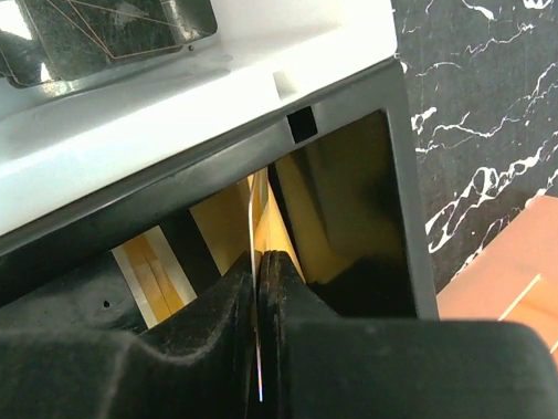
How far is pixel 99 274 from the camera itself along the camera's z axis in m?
0.157

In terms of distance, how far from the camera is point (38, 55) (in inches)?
4.78

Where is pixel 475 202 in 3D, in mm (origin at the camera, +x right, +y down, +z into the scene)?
(128, -4, 281)

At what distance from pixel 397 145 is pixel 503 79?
0.653ft

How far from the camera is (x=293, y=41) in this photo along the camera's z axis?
9.9cm

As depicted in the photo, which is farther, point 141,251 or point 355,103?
point 141,251

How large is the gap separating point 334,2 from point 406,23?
0.431 feet

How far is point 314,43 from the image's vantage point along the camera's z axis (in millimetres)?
94

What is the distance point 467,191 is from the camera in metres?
0.274

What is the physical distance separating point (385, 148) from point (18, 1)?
106 millimetres

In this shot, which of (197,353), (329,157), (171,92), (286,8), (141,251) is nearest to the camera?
(197,353)

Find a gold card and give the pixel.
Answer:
(256, 215)

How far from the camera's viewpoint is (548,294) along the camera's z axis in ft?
0.854

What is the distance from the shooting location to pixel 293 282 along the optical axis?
0.107 meters

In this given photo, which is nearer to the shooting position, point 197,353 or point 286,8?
point 197,353

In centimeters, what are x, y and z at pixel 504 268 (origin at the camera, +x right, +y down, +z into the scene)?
(14.6, 3.8, 27.9)

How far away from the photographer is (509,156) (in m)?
0.291

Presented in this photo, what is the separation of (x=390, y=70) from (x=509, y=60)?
207 mm
